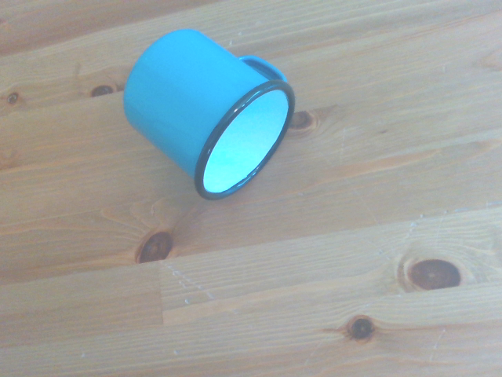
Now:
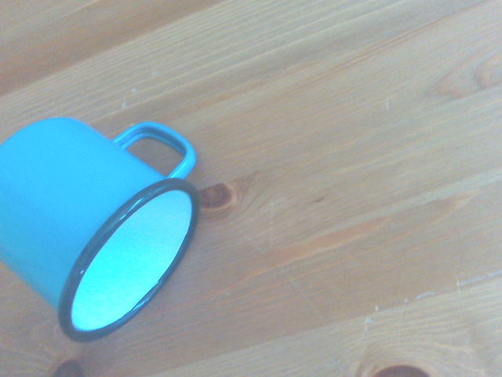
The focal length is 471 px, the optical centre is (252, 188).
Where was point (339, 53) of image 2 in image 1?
[410, 26]
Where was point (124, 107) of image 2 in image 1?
[232, 44]
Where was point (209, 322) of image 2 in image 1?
[283, 215]
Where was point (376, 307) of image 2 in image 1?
[420, 215]
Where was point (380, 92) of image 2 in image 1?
[440, 58]
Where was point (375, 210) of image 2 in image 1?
[427, 143]
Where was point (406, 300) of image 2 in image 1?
[445, 212]
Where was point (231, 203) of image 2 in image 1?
[311, 127]
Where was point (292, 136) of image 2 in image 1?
[367, 82]
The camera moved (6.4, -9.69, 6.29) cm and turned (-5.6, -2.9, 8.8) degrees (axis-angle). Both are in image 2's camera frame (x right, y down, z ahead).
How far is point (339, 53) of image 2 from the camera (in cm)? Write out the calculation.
Match in image 1: (410, 26)
Lens distortion: small
Corrected for the turn = (410, 26) rotated by (5.6, 2.9, -8.8) degrees = (412, -57)
Disparity in y = -57 - 53 = -110 px
Pixels from centre = -57 - 188 = -245 px
Depth = (focal length × move down - pixels from centre × move ahead) / disparity = (471 × (-9.69) - (-245) × 6.29) / (-110) = (-4563.99 - (-1541.05)) / (-110) = -3022.94 / (-110) = 27.5 cm
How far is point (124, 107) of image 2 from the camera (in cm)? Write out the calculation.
Match in image 1: (232, 44)
Lens distortion: small
Corrected for the turn = (232, 44) rotated by (5.6, 2.9, -8.8) degrees = (229, -4)
Disparity in y = -4 - 107 = -111 px
Pixels from centre = -4 - 188 = -192 px
Depth = (focal length × move down - pixels from centre × move ahead) / disparity = (471 × (-9.69) - (-192) × 6.29) / (-111) = (-4563.99 - (-1207.68)) / (-111) = -3356.31 / (-111) = 30.2 cm
